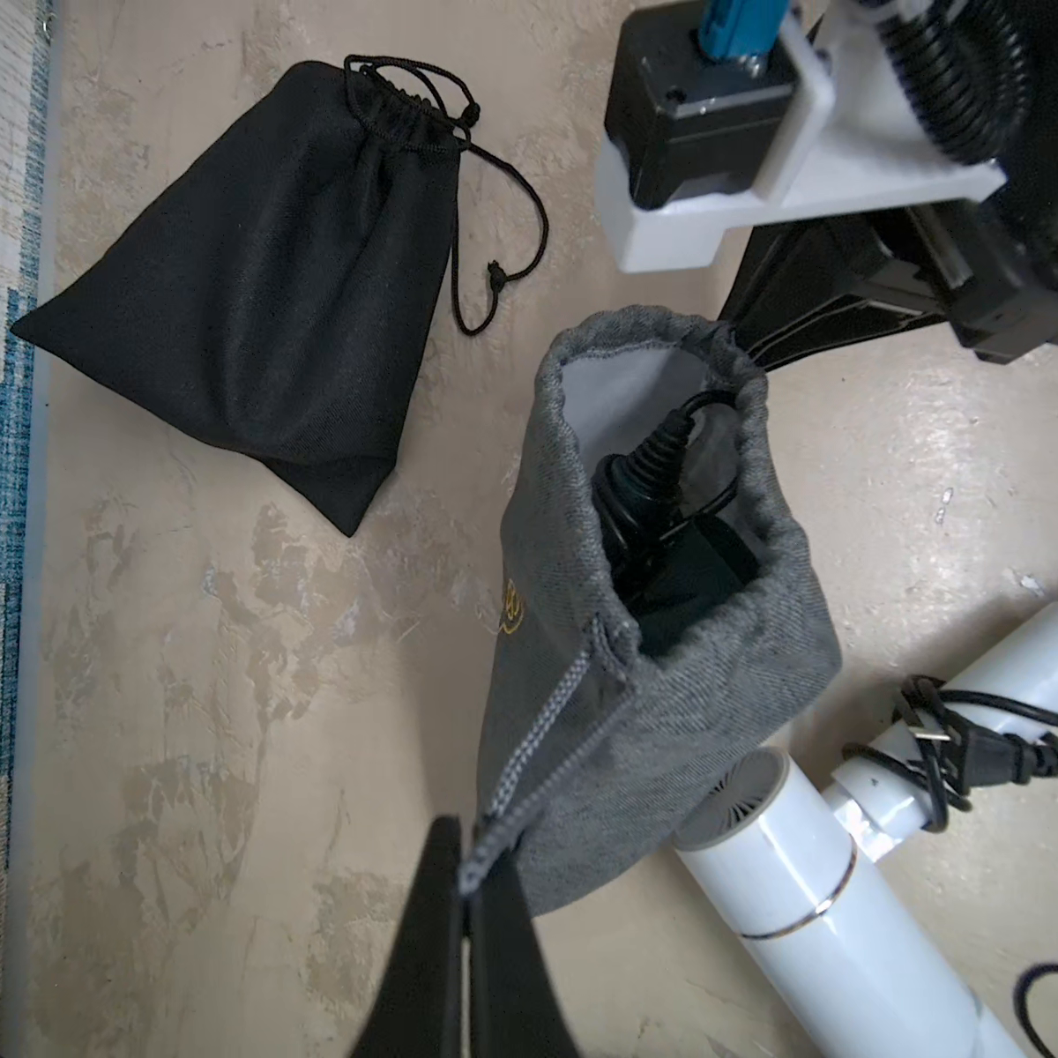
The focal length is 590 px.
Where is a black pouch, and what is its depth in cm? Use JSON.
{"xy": [247, 314], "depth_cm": 29.2}
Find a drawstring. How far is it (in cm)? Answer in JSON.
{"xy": [464, 145], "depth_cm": 31.0}
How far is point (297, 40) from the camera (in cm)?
39.4
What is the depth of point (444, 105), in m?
0.364
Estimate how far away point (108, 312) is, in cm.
29.9
